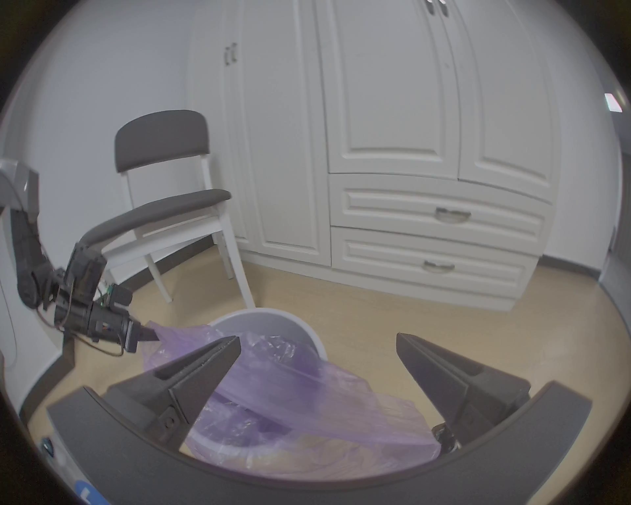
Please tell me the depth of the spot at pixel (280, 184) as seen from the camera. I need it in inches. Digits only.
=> 24.6
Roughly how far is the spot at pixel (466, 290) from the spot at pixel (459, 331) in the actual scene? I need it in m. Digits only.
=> 0.156
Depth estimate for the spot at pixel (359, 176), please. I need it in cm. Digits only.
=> 49.4
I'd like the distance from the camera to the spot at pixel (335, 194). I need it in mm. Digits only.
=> 554
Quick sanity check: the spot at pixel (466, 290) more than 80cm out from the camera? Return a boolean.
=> false
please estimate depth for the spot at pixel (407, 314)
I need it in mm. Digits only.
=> 541
